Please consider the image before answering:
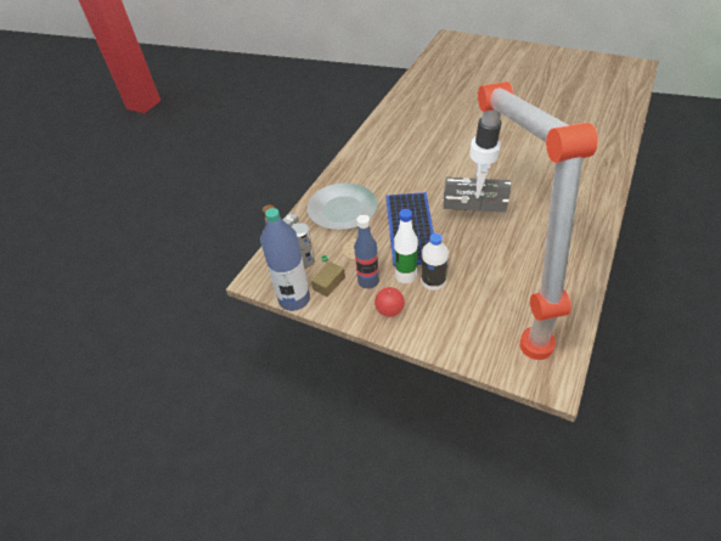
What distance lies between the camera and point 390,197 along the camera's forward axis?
1.659 meters

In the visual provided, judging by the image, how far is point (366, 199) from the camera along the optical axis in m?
1.668

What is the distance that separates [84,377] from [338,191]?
1.334m

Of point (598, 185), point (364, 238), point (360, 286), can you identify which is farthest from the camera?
point (598, 185)

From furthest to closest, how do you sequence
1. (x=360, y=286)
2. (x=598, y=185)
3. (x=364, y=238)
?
(x=598, y=185) > (x=360, y=286) > (x=364, y=238)

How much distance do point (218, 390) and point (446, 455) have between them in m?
0.911

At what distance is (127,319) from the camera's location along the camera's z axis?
2.339 m

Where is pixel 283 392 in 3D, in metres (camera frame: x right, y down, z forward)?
(-0.297, 0.473, 2.040)

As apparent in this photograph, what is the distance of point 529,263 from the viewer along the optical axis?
1458mm

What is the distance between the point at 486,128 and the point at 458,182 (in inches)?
8.35

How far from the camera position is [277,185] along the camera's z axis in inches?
114.26

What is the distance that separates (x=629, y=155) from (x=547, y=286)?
0.927 metres

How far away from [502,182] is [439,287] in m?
0.359

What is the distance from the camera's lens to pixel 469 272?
1449 millimetres

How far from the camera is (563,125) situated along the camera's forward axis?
0.950 metres

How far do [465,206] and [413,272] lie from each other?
0.275 m

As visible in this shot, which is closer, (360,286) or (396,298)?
(396,298)

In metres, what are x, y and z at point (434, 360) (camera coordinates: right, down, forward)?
(0.181, 0.219, 1.269)

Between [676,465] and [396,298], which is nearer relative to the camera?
[396,298]

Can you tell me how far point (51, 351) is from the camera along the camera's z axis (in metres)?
2.246

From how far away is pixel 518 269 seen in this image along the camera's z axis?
1.446m

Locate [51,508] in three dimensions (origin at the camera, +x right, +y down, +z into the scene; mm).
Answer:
(-1054, 814, 1802)
